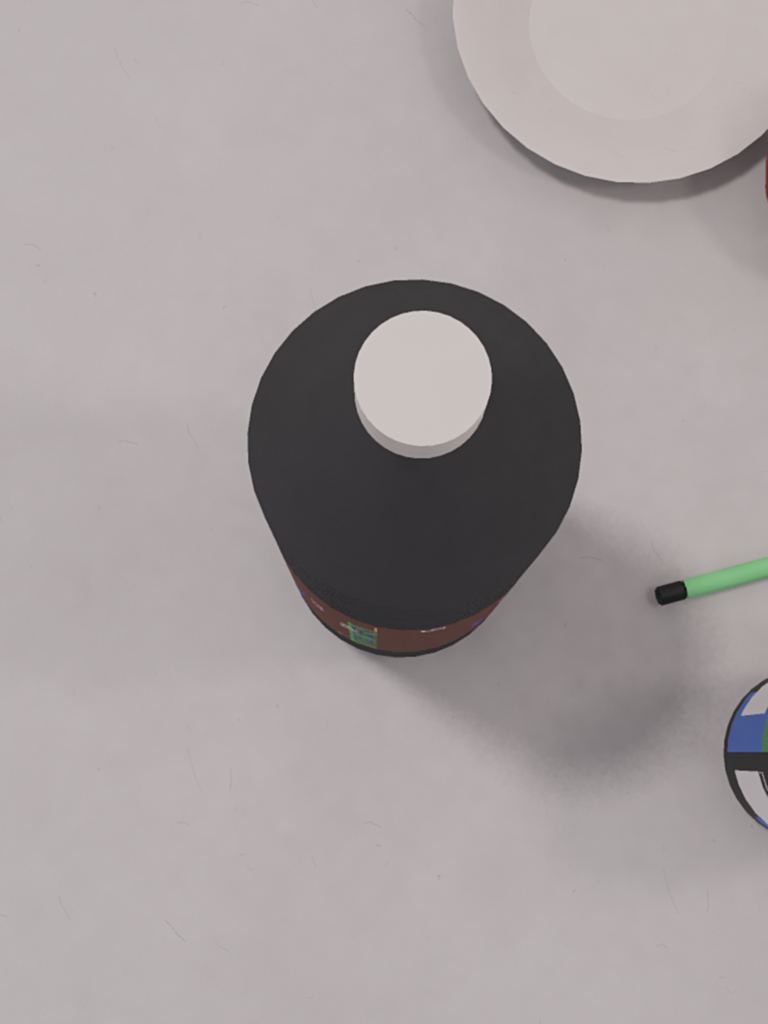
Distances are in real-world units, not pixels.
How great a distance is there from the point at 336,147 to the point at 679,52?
0.478 ft

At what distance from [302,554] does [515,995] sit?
285 mm

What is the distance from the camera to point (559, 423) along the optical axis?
0.442 meters

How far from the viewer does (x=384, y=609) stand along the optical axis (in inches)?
18.11

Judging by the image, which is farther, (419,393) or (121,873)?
(121,873)

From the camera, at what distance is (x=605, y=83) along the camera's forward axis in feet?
2.323

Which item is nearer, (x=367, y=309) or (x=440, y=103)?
(x=367, y=309)

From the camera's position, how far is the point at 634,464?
691 millimetres

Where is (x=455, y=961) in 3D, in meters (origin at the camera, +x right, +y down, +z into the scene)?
(0.027, 0.172, 0.664)

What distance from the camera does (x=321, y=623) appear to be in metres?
0.680

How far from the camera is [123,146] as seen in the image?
70.8cm

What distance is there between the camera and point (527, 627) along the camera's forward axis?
26.83 inches

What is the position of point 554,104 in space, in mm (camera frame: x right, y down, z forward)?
(69, -165, 703)

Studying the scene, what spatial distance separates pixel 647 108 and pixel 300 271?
15.6 centimetres

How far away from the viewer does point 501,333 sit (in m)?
0.436

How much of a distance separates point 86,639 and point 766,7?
0.373m

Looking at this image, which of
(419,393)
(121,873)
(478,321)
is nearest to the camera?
(419,393)

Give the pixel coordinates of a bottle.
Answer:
(412, 460)
